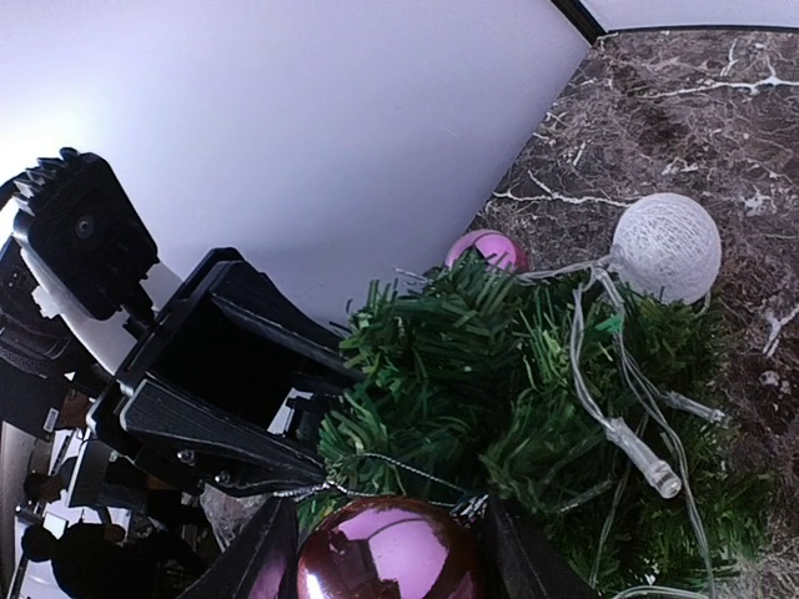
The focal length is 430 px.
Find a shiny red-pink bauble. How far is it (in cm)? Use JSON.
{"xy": [387, 548], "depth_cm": 7.8}
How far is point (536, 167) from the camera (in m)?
0.575
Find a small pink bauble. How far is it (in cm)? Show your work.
Pixel: (508, 248)
Edges: (452, 247), (523, 251)
Size in pixels = √((523 - 452)² + (251 - 247)²) = 71 px
Real size ≈ 3.8 cm
Distance = focal length × real size / size in pixels = 430 × 3.8 / 71 = 23.0 cm
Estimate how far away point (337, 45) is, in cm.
53.1
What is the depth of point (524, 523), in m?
0.075
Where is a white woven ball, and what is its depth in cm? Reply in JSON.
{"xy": [667, 242], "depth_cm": 13.9}
